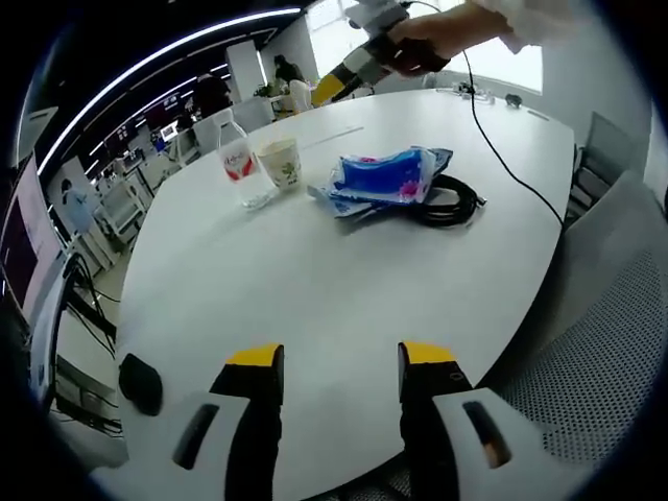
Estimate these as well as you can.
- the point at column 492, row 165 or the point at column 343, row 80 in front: The point at column 343, row 80
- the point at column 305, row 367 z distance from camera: 6.5in
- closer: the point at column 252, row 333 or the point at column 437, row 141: The point at column 252, row 333
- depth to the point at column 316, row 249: 10.3in
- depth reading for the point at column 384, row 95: 41.8in
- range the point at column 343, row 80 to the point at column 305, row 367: 12.1in
